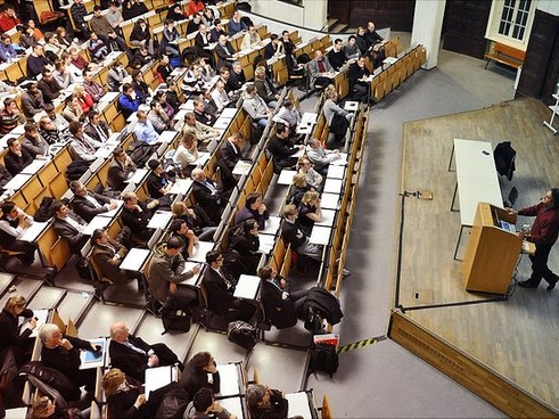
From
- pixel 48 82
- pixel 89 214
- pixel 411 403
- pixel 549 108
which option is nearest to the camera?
pixel 411 403

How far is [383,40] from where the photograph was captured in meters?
13.5

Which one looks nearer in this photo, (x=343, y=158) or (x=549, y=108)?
(x=343, y=158)

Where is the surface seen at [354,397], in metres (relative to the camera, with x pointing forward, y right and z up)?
(5.41, 0.77, -1.93)

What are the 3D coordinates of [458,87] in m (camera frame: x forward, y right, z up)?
(12.52, 4.18, 2.87)

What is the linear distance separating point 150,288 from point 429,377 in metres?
3.16

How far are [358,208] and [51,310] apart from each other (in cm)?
476

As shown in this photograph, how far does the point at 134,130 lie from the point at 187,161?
126 centimetres

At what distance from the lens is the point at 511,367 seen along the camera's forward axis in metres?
5.58

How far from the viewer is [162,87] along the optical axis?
33.0 feet

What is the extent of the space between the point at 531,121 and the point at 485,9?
14.9 feet

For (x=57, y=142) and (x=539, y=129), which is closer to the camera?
(x=57, y=142)

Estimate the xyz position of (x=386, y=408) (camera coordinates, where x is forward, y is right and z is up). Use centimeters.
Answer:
(531, 107, -199)

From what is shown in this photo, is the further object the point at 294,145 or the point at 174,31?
the point at 174,31

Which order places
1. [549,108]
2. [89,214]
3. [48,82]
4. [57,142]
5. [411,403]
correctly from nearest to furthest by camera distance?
[411,403], [89,214], [57,142], [48,82], [549,108]

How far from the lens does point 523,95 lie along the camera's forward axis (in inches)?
473

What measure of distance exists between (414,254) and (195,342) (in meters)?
3.21

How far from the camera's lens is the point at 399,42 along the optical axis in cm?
1420

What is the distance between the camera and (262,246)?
21.0ft

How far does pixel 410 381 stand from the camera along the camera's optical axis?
5.60 m

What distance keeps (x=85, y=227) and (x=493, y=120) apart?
8.19m

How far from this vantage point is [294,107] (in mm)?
9819

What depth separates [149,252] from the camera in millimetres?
6032
